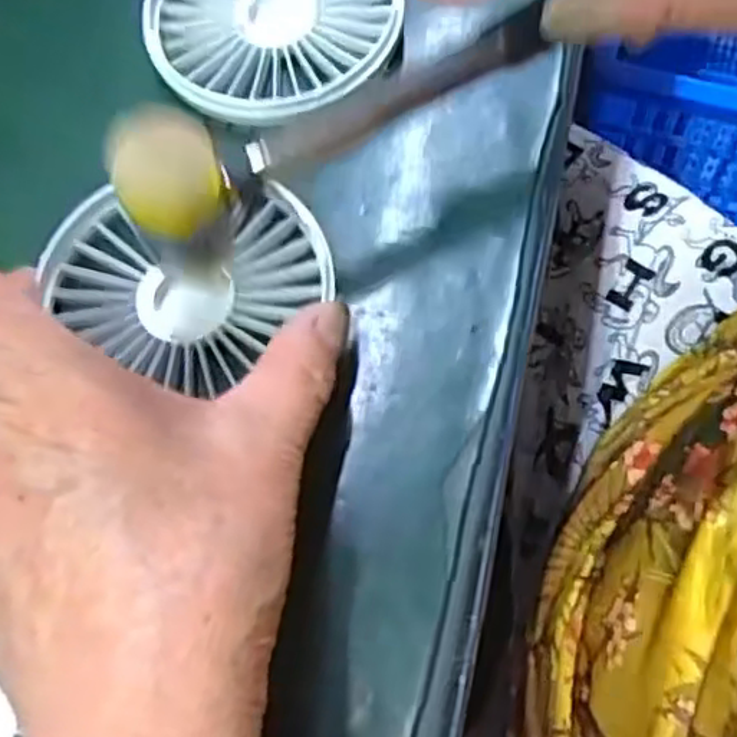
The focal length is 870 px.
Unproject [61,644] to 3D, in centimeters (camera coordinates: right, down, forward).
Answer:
(-6.1, 5.5, 18.3)

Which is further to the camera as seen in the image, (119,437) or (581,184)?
(581,184)

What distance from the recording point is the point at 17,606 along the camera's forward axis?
190mm

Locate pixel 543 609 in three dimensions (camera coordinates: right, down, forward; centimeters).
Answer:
(7.1, 9.7, 36.0)

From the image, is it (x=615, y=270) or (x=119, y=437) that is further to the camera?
(x=615, y=270)

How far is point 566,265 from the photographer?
44.4 cm

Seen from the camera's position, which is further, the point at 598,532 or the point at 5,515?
the point at 598,532

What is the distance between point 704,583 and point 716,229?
0.23 m

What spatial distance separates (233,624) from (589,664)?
0.15m

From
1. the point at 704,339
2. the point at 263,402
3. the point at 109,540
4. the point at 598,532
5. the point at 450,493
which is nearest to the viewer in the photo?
the point at 109,540

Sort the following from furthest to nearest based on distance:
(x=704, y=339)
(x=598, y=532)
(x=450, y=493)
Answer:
(x=704, y=339) → (x=598, y=532) → (x=450, y=493)

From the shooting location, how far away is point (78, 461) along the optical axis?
190mm

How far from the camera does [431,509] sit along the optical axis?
25.1 cm

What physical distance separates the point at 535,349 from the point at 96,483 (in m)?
0.30

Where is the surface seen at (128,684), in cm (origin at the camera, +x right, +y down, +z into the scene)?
(-4.6, 6.0, 17.6)

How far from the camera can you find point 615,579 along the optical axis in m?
0.29

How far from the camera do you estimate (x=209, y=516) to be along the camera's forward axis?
0.637ft

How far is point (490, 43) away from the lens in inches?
9.20

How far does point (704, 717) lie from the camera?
230 mm

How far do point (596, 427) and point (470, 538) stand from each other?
192mm

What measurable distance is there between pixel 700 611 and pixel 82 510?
17.5 cm

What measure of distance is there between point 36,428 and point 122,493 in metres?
0.02

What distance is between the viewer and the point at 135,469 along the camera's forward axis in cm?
19.3
